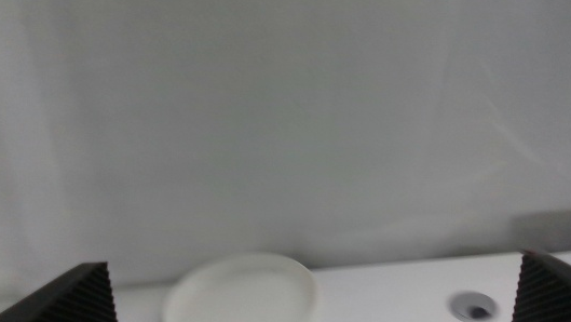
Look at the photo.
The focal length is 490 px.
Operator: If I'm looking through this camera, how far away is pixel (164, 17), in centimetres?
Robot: Pixel (164, 17) is at a depth of 54.6 centimetres.
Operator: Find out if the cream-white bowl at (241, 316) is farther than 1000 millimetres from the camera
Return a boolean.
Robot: false
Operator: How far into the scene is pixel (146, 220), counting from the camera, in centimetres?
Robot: The camera is separated from pixel (146, 220) by 63.8 centimetres.
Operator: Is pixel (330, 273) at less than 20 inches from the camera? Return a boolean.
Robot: false
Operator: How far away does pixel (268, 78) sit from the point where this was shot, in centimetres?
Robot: Seen from the camera, pixel (268, 78) lies at a depth of 58.0 centimetres.
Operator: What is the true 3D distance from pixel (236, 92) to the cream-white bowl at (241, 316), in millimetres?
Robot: Measured point to point, pixel (236, 92) and the cream-white bowl at (241, 316) are 269 millimetres apart.
